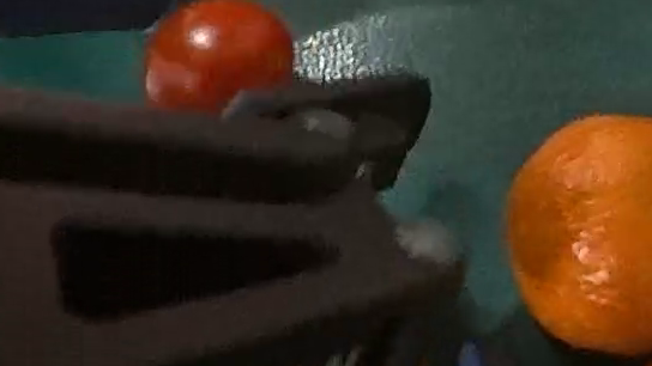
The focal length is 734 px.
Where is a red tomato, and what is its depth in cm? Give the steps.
Location: (220, 53)
Endpoints: (145, 53), (293, 53)
Size in the image = 293 - 145 = 148 px
Real size ≈ 3.2 cm
Distance = focal length * real size / size in the image = 734 * 3.2 / 148 = 15.9 cm
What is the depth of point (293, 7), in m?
0.174
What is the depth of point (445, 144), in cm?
15.3
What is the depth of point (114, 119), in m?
0.075
